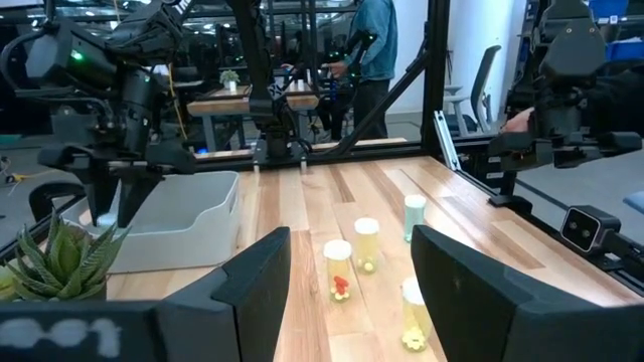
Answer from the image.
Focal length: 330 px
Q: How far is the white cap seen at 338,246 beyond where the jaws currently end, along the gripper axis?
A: About 19.6 centimetres.
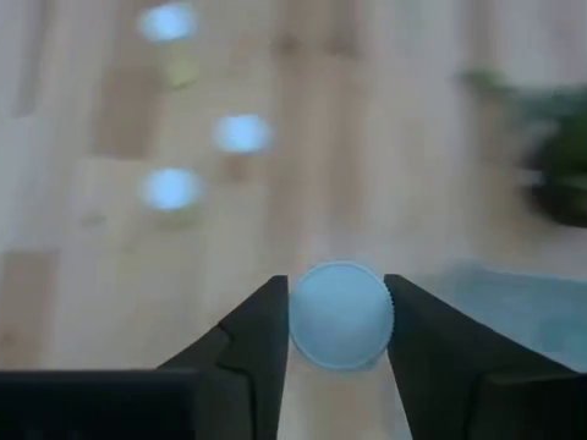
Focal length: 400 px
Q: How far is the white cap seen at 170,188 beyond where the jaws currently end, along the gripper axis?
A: About 13.7 centimetres.
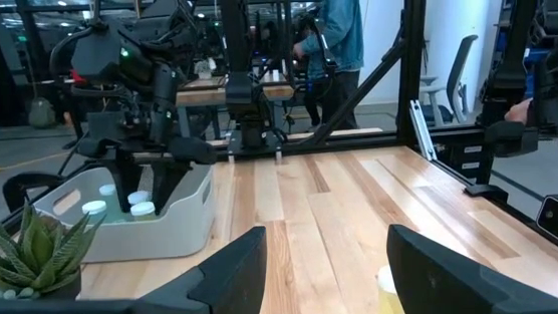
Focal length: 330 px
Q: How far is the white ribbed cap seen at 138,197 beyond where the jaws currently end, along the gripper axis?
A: About 29.4 centimetres.
